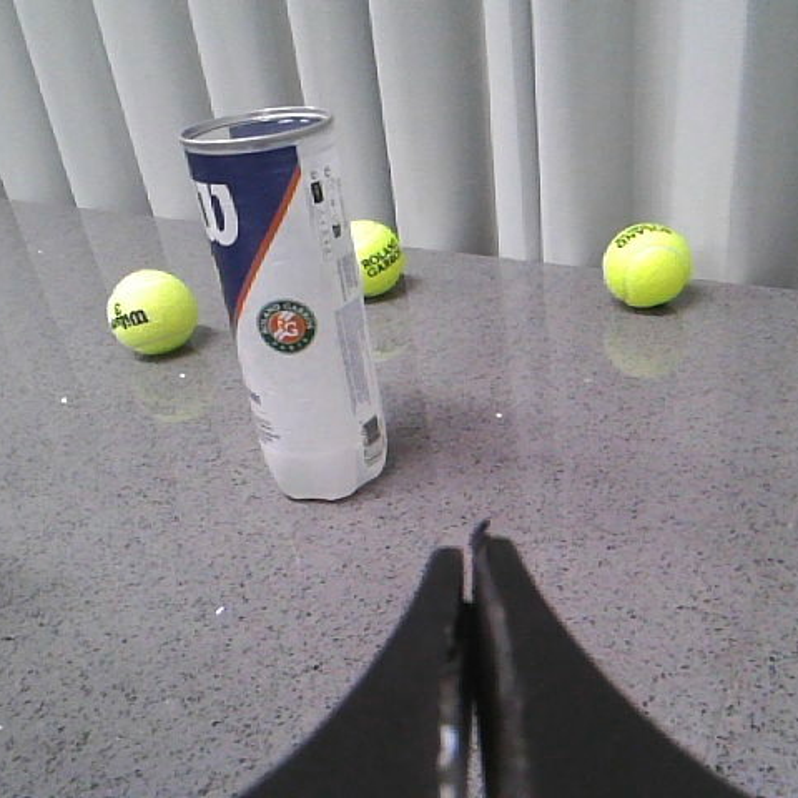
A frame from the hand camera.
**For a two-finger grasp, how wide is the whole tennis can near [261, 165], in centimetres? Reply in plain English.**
The real-world width of the whole tennis can near [261, 165] is close to 7 cm.

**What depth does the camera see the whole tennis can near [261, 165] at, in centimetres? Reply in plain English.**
The whole tennis can near [261, 165] lies at roughly 37 cm from the camera.

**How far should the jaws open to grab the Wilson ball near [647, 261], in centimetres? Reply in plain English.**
The width of the Wilson ball near [647, 261] is 7 cm.

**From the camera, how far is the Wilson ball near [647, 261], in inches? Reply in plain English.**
The range from the camera to the Wilson ball near [647, 261] is 25 in.

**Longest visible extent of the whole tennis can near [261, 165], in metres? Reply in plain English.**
Taking its longest dimension, the whole tennis can near [261, 165] measures about 0.21 m.

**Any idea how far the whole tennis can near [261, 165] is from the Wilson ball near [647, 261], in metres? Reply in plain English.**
The distance from the whole tennis can near [261, 165] to the Wilson ball near [647, 261] is 0.36 m.

